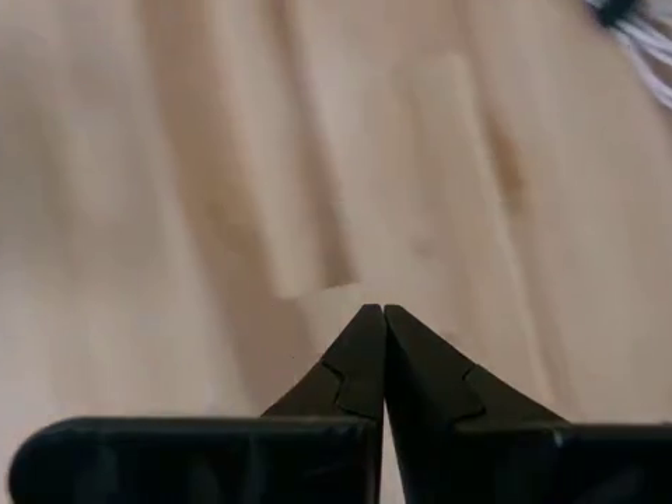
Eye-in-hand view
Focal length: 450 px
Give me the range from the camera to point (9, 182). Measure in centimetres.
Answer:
25.3
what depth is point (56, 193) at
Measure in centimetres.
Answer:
25.3
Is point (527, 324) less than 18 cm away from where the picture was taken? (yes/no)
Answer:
no
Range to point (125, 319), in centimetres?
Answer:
24.8
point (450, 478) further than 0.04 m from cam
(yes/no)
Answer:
yes
